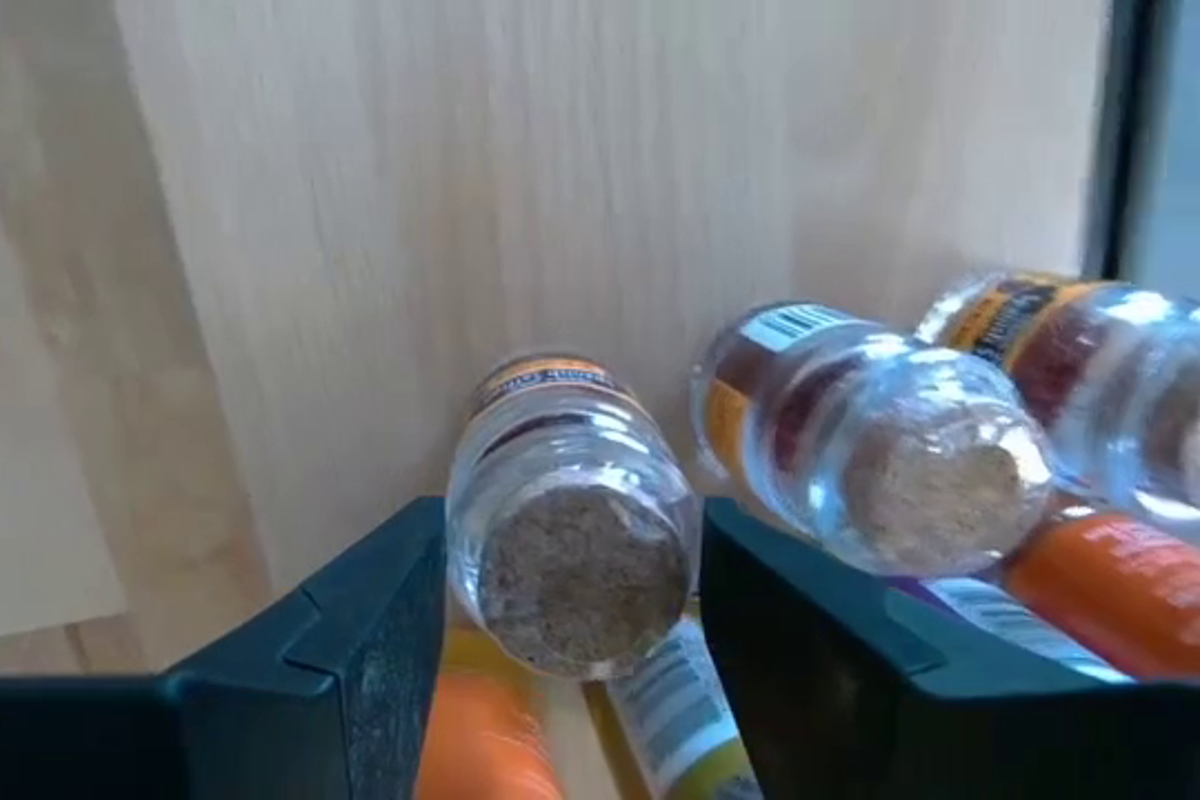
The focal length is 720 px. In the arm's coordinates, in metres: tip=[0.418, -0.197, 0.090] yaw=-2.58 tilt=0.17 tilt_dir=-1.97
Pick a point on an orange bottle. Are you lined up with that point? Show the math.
Orange bottle: at (1105, 576)
Spot straight below the gripper: (574, 523)
Offset right in the image ≈ 0.118 m
Offset up in the image ≈ -0.027 m
Image right, in the arm's axes = (cos(yaw), sin(yaw)) = (cos(-2.58), sin(-2.58)) = (-0.846, -0.533)
Image up, in the arm's axes = (-sin(yaw), cos(yaw)) = (0.533, -0.846)
Move = offset right · image right + offset up · image up = 0.118 · (-0.846, -0.533) + (-0.027) · (0.533, -0.846) = (-0.114, -0.040) m
Goal = tip + move = (0.418, -0.197) + (-0.114, -0.040) = (0.304, -0.237) m
Length of the move = √((-0.114)² + (-0.040)²) = 0.121 m
Lined up (within 0.02 m)? 0.121 ≥ 0.02, so no
